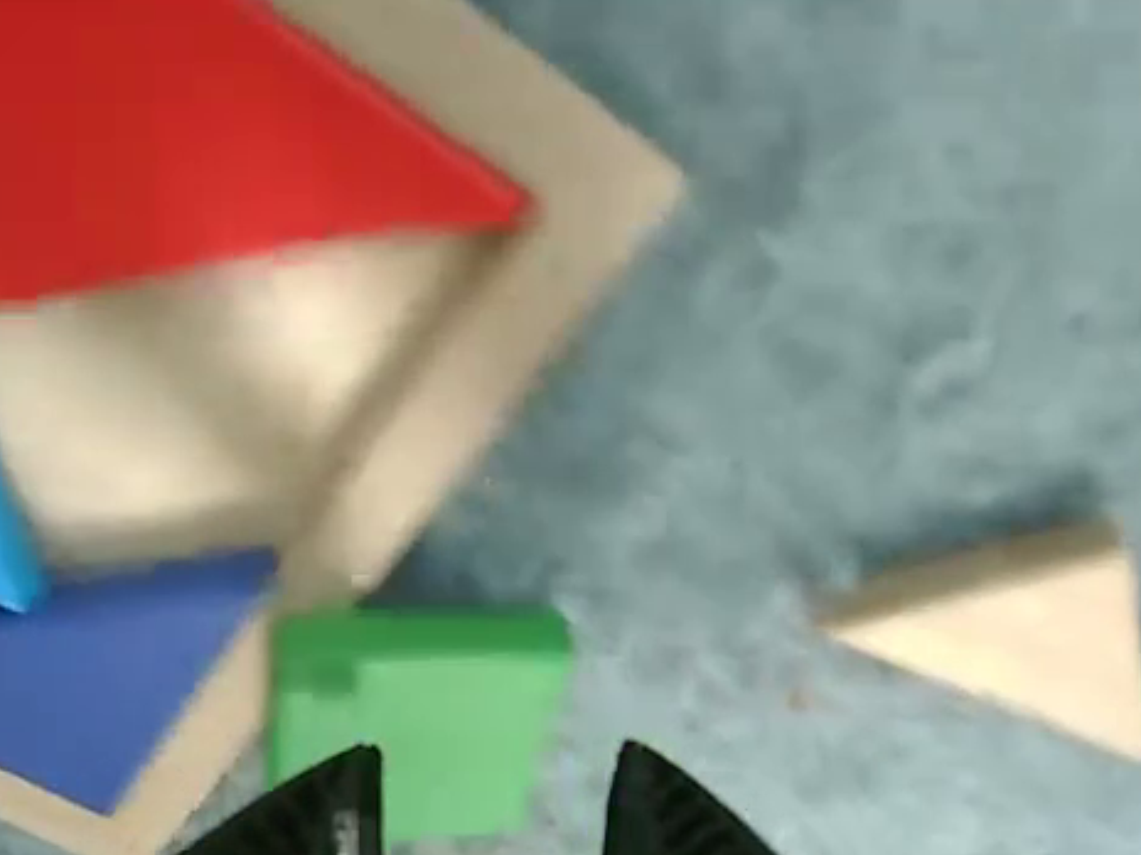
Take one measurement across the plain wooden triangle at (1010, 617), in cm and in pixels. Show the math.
Actual span ≈ 2.2 cm
Edges: (979, 696), (1048, 522)
Span in pixels = √((1048 - 979)² + (696 - 522)²) = 187 px
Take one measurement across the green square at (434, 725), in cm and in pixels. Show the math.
Actual span ≈ 3.4 cm
Edges: (266, 728), (551, 724)
Span in pixels = √((551 - 266)² + (728 - 724)²) = 285 px
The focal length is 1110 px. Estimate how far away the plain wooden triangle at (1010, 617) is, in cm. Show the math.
Distance = focal length · actual span / span in pixels = 1110 · 2.2 / 187 = 13.1 cm
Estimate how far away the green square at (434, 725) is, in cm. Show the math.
Distance = focal length · actual span / span in pixels = 1110 · 3.4 / 285 = 13.2 cm
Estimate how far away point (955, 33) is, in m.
0.104
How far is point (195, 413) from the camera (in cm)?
12.7
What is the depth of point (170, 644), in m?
0.136
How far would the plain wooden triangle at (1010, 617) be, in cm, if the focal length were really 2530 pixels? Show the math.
Distance = focal length · actual span / span in pixels = 2530 · 2.2 / 187 = 29.8 cm
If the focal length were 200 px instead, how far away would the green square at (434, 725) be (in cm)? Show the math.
Distance = focal length · actual span / span in pixels = 200 · 3.4 / 285 = 2.4 cm
